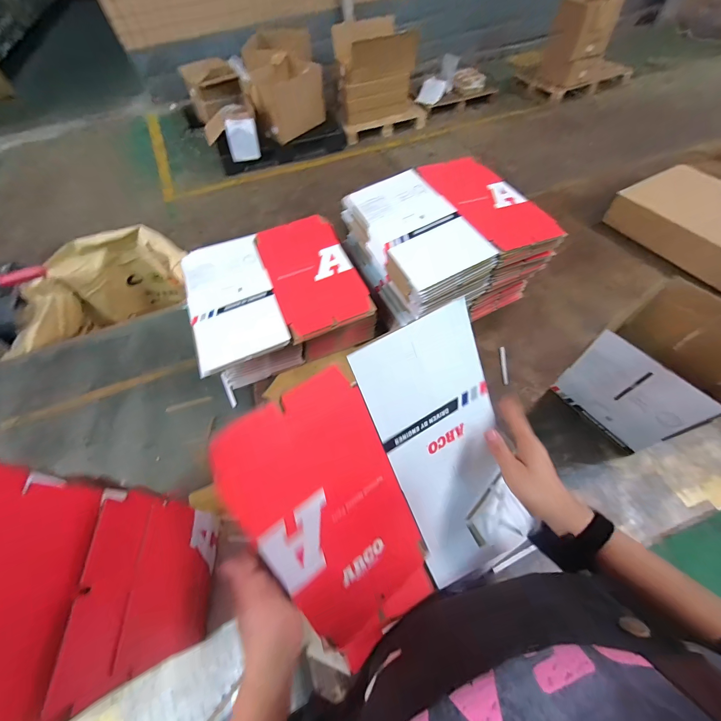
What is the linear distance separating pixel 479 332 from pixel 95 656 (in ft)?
2.476

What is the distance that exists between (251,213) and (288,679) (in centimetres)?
241.3

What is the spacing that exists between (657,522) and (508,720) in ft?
1.763

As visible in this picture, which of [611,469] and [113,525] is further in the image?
[611,469]

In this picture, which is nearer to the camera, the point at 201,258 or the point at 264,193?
the point at 201,258

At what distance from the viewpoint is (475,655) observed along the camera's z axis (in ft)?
1.127

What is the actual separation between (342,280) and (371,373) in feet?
1.135

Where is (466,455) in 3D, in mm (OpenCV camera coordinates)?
(153, 137, 460)

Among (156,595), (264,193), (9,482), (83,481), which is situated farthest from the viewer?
(264,193)

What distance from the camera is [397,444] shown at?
0.408 meters

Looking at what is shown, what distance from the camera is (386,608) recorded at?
17.16 inches

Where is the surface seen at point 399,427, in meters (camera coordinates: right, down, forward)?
(0.050, 0.085, 0.401)

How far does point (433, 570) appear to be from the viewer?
0.461 m

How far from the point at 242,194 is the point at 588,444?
2.480 m

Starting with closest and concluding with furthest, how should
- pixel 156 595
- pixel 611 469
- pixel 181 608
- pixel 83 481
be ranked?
pixel 83 481 < pixel 156 595 < pixel 181 608 < pixel 611 469

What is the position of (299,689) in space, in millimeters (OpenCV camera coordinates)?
(-85, 454, 439)

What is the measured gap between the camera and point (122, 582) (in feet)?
1.061

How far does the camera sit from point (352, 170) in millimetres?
2183

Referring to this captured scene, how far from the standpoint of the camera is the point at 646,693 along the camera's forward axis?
0.546 ft

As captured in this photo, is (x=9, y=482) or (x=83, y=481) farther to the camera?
(x=83, y=481)

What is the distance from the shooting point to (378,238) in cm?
66.9

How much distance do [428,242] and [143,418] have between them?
69.7 centimetres

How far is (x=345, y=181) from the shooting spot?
85.87 inches
